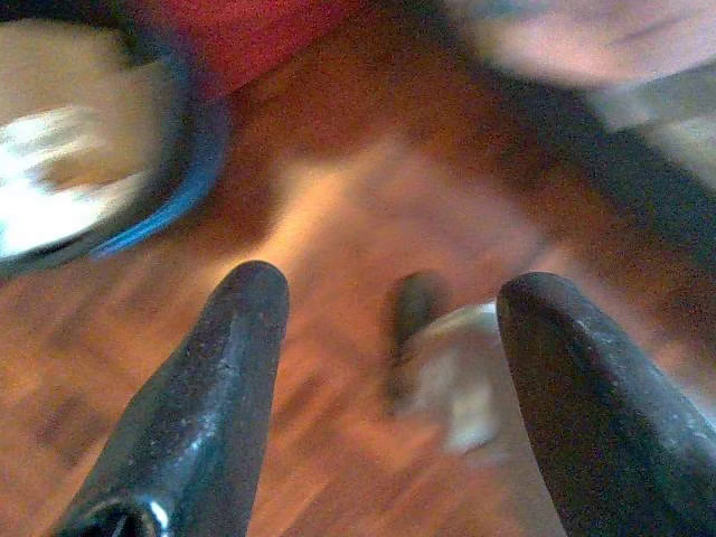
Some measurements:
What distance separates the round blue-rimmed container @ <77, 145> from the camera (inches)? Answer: Approximately 18.9 inches.
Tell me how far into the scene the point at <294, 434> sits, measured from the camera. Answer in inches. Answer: I'd estimate 25.6 inches.
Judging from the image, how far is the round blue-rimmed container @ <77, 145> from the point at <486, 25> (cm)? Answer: Roughly 42.8 centimeters in a straight line.
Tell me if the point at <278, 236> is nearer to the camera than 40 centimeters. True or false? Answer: False
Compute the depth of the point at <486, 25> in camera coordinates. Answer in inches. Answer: Close to 15.3 inches.
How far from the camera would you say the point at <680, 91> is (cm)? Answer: Somewhere near 37.8 centimeters.
